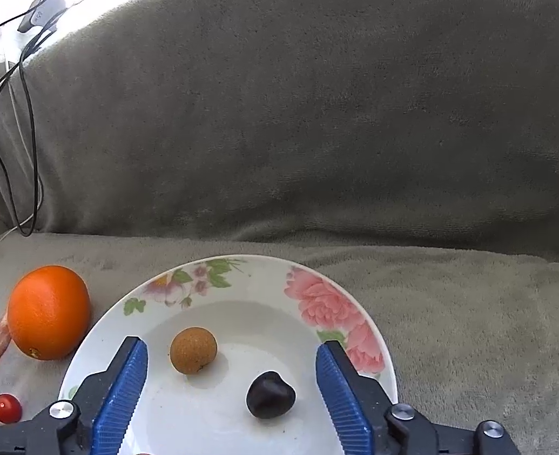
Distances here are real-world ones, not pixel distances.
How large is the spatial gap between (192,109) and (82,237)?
196 mm

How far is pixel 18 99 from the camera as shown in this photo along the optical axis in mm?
222

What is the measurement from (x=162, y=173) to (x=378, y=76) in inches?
7.07

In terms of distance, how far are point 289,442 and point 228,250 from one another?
0.485ft

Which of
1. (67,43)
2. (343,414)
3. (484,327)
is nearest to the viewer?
(343,414)

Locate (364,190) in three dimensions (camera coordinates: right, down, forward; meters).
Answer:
(0.059, -0.026, 0.225)

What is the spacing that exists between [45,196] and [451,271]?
1.324 feet

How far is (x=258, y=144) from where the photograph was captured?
0.722ft

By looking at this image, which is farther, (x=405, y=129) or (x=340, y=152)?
(x=340, y=152)

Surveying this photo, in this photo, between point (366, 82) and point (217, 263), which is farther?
point (217, 263)

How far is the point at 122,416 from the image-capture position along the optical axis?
0.248ft

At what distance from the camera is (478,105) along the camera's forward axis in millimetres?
161

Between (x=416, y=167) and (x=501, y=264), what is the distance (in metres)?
0.088

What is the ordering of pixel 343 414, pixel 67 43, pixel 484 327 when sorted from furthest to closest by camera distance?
1. pixel 67 43
2. pixel 484 327
3. pixel 343 414

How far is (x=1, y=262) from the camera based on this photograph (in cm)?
31.1

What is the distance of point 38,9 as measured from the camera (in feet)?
0.838

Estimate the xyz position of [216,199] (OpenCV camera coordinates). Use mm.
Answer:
(-50, -23, 265)

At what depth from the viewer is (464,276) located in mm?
191

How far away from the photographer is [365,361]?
141 millimetres

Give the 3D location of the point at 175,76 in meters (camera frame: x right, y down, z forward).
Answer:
(-0.063, -0.100, 0.194)

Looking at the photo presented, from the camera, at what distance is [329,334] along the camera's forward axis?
161 millimetres

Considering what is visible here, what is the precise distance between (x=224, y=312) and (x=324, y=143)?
122 mm
